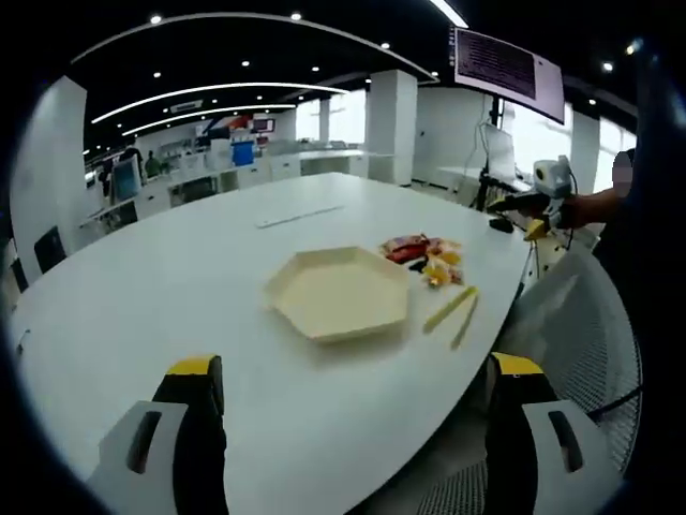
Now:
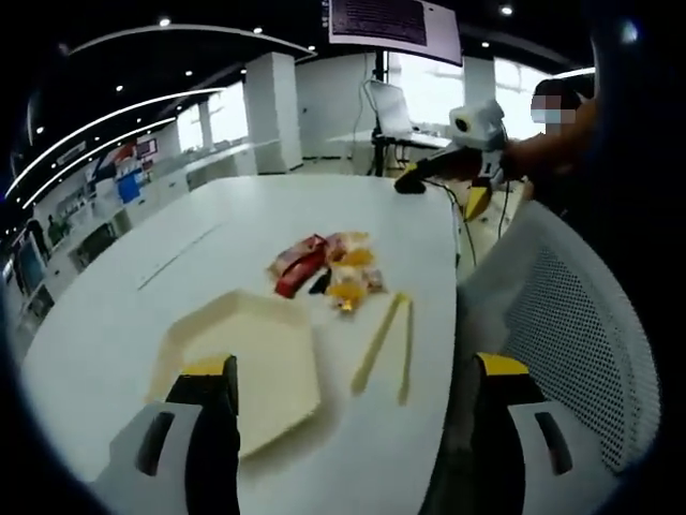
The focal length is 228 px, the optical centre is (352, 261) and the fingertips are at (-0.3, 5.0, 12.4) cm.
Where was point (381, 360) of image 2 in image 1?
[447, 320]
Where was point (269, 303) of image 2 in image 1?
[382, 261]
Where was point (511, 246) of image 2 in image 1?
[558, 273]
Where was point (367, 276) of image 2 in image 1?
[452, 271]
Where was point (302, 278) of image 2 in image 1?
[406, 258]
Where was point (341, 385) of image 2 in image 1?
[416, 325]
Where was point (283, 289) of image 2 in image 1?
[391, 260]
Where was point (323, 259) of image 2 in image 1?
[423, 251]
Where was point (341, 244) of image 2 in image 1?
[439, 245]
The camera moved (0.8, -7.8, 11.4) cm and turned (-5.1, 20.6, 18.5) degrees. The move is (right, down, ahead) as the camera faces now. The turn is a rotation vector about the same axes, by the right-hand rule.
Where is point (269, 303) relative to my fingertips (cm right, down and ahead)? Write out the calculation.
Match in image 1: (382, 261)
Lens distortion: small
With the camera's turn undone = (382, 261) rotated by (5.1, -20.6, -18.5) degrees = (295, 244)
Disparity in y = 244 - 303 = -59 px
Pixels from centre = 244 - 261 = -17 px
Depth = (focal length × move down - pixels from centre × move ahead) / disparity = (228 × (-7.8) - (-17) × 11.4) / (-59) = (-1778.4 - (-193.8)) / (-59) = -1584.6 / (-59) = 26.9 cm
Right of the camera ≈ -10.4 cm
Down from the camera ≈ 5.2 cm
From the fingertips = (right, down, depth) - fingertips = (-10.4, 5.2, 26.9) - (-0.3, 5.0, 12.4) = (-10.1, 0.2, 14.5) cm
Between the fingers? no
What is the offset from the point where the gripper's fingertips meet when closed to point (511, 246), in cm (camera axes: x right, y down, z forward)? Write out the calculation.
Match in image 1: (558, 273)
Lens distortion: too large to triangulate
Depth by eye ≈ 23.0 cm
Right of the camera ≈ 19.7 cm
Down from the camera ≈ -1.9 cm
From the fingertips = (right, down, depth) - fingertips = (19.7, -1.9, 23.0) - (-0.3, 5.0, 12.4) = (20.0, -6.9, 10.6) cm
Between the fingers? no
